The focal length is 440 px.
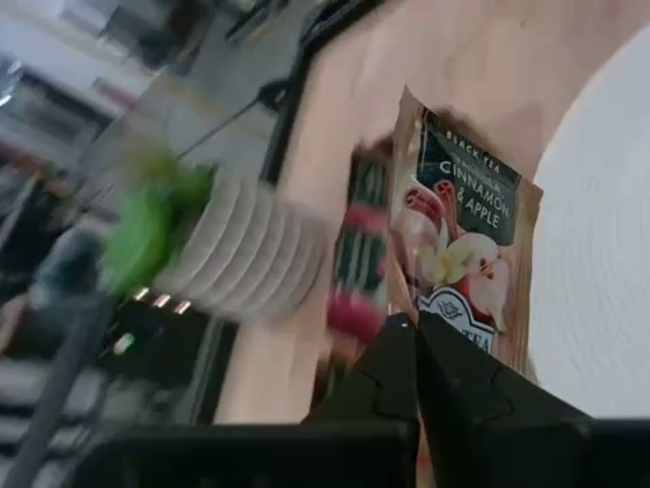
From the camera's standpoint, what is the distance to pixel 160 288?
1.281ft

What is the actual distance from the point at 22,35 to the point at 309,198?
480.1cm

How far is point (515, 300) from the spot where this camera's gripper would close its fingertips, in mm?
44

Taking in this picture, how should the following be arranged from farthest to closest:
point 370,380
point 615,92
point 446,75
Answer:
point 446,75 > point 615,92 > point 370,380

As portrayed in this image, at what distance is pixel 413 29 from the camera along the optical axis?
480mm

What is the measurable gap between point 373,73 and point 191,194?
0.261 m

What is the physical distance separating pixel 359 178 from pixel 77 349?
2.485 metres

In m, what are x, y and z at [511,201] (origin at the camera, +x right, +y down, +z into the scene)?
(0.060, -0.014, 0.135)

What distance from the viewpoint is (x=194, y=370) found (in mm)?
2376

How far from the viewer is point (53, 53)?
4.244 m

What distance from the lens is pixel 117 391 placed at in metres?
2.642

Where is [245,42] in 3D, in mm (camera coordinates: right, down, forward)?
(-727, -1872, 4174)

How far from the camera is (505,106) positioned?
33.0cm

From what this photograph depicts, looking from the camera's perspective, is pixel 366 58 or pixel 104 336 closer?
pixel 366 58

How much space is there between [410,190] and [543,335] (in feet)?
0.548

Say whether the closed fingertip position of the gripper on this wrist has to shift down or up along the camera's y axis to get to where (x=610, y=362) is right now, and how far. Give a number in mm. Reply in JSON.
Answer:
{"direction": "down", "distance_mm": 39}

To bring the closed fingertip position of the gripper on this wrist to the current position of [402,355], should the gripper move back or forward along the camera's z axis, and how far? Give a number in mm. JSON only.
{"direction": "back", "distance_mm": 30}

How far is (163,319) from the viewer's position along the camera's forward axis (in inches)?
92.98

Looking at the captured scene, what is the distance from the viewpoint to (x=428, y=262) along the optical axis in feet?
0.376

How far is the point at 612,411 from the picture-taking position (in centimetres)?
19.4

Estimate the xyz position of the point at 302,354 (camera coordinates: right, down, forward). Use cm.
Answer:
(-1.9, 9.8, 39.4)

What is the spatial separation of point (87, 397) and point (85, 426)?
6.33 inches

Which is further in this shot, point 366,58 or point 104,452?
point 366,58

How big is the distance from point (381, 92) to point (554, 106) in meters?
0.218

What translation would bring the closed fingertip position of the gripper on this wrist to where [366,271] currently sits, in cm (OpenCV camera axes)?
(0.3, -0.4, 14.5)

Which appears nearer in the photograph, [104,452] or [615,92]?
[104,452]

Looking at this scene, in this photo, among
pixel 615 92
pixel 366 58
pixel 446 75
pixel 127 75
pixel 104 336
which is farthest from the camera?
pixel 127 75
